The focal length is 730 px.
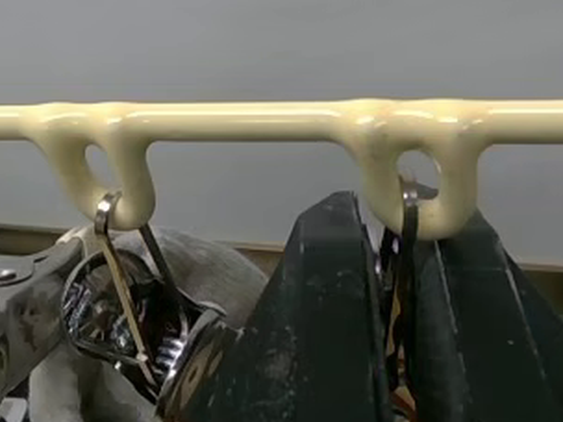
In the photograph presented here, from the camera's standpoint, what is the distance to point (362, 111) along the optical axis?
7.7cm

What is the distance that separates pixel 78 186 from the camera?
0.095 m

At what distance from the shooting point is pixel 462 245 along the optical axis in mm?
81

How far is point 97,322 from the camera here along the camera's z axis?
0.108 m

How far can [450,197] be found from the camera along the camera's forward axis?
7.9 centimetres

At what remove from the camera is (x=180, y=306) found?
0.109 m

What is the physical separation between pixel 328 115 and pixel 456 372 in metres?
0.030

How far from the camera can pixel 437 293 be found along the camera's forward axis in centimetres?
7.5

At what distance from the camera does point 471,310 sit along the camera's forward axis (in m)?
0.071

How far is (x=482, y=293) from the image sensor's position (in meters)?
0.073

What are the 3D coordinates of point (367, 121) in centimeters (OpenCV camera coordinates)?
(0.9, -1.0, 7.7)

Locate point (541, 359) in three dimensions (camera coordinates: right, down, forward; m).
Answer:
(0.024, 0.013, 0.066)

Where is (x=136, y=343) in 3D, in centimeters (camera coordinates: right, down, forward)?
(-2.1, 1.9, 10.6)
